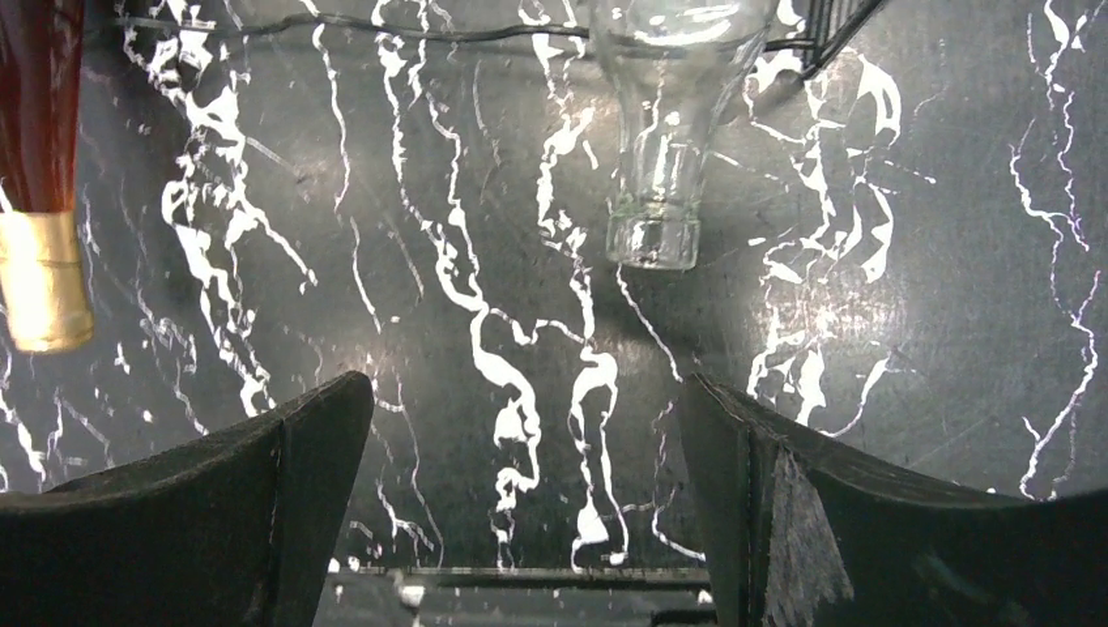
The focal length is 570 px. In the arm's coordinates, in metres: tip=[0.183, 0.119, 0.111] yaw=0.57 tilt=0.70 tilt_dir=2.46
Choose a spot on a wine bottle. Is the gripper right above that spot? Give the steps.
Wine bottle: at (39, 222)
Spot straight below the gripper: (592, 312)
Gap right in the image ≈ -0.230 m
Gap up in the image ≈ 0.038 m
Image right, in the arm's axes = (cos(yaw), sin(yaw)) = (cos(0.57), sin(0.57)) = (0.842, 0.540)
Image up, in the arm's axes = (-sin(yaw), cos(yaw)) = (-0.540, 0.842)
Move = gap right × image right + gap up × image up = -0.230 × (0.842, 0.540) + 0.038 × (-0.540, 0.842) = (-0.214, -0.092) m
New position = tip + move = (0.183, 0.119) + (-0.214, -0.092) = (-0.031, 0.027) m
Distance to move = √((-0.214)² + (-0.092)²) = 0.233 m
Lined up (within 0.02 m)? 0.233 ≥ 0.02, so no
